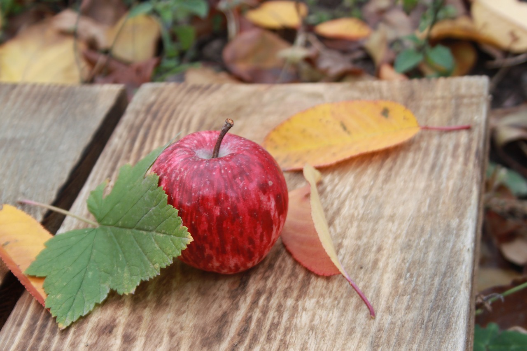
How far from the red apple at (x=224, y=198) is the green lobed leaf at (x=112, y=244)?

6.0 centimetres

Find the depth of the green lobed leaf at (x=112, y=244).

36.5 centimetres

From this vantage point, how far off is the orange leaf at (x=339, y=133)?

44.0 centimetres

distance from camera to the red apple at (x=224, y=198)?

35.2 centimetres

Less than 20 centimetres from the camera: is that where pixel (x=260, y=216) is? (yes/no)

No

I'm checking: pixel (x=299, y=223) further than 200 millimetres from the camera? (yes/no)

Yes

